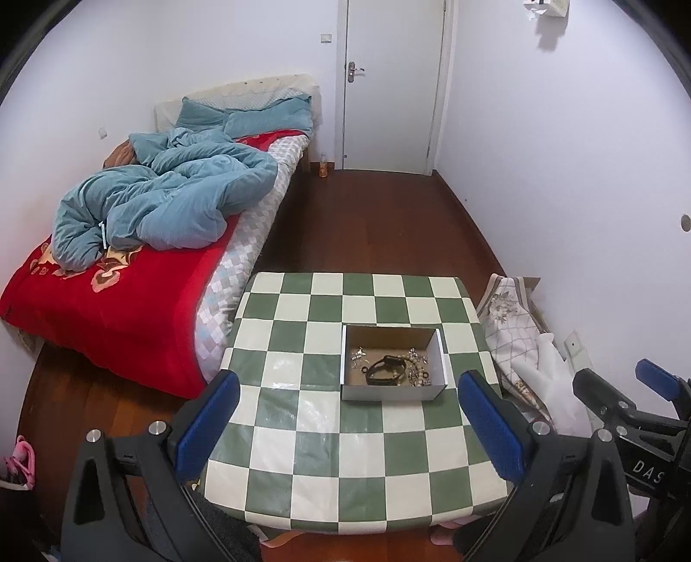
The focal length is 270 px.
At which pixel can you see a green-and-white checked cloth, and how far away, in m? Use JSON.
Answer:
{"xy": [302, 432], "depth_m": 0.413}

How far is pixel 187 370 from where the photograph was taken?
55.2 cm

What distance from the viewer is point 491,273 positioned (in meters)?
1.394

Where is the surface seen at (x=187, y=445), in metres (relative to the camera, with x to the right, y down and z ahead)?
(-0.051, 0.048, 0.063)

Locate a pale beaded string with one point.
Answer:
(417, 368)

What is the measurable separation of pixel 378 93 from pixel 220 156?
1721 mm

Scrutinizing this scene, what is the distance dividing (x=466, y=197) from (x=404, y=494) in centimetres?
190.1

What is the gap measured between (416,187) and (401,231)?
77.4 cm

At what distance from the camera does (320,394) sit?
1.530ft

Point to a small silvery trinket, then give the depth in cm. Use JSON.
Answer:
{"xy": [357, 356], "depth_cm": 51.9}

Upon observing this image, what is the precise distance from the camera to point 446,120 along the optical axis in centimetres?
185.7

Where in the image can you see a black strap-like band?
(386, 370)

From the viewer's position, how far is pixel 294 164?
1366mm

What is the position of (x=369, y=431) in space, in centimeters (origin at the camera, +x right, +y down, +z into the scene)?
(3.9, 24.1, 41.9)

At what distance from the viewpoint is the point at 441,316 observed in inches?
23.63

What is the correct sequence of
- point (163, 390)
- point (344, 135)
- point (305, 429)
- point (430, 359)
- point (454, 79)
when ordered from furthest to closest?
point (344, 135)
point (454, 79)
point (163, 390)
point (430, 359)
point (305, 429)

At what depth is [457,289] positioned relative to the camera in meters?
0.664

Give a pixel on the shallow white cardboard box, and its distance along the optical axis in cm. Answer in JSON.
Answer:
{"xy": [393, 391], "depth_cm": 41.9}

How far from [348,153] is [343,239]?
1175 mm

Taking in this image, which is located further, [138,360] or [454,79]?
[454,79]

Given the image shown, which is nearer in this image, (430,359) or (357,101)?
(430,359)

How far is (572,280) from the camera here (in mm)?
765
